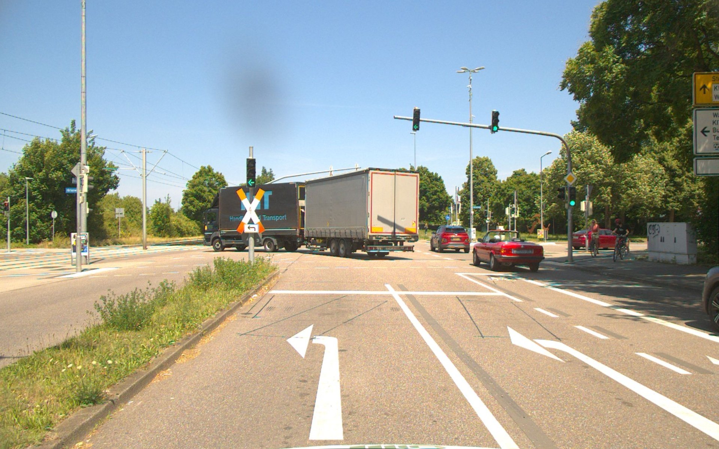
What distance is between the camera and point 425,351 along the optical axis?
24.2 ft

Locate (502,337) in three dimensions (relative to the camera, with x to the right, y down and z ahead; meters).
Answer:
(1.89, 1.53, 8.32)

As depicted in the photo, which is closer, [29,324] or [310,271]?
[29,324]

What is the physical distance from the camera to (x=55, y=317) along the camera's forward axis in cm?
1007

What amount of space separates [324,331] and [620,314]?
5.54 m

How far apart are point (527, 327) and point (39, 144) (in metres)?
51.8

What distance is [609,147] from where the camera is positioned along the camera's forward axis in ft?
79.1

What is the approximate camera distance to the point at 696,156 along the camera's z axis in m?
16.9

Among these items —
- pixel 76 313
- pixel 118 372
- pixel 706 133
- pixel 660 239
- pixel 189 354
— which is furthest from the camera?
pixel 660 239

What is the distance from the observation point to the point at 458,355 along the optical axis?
23.4 feet

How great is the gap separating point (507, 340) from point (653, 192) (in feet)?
194

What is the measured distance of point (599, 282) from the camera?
16.7m

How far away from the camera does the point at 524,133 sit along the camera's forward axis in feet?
83.8

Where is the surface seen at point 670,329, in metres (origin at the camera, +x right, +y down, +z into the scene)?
(4.63, 1.57, 9.17)

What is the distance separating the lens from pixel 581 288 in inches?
595

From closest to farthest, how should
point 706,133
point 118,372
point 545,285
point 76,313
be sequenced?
point 118,372 < point 76,313 < point 545,285 < point 706,133

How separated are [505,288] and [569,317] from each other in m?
4.51

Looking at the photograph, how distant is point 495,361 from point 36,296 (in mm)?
10954

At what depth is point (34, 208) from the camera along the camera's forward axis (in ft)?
165

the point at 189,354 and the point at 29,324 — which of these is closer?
the point at 189,354

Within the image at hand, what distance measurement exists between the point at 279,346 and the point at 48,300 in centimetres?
747

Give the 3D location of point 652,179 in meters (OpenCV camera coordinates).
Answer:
(29.55, -4.06, 62.13)

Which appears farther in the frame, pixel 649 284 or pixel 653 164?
pixel 653 164
